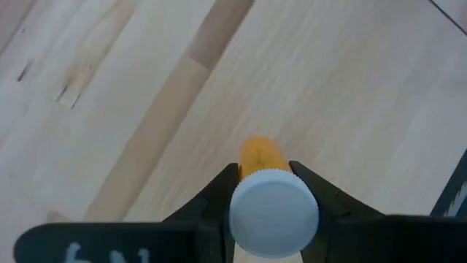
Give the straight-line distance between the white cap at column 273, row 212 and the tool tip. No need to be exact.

4 centimeters.

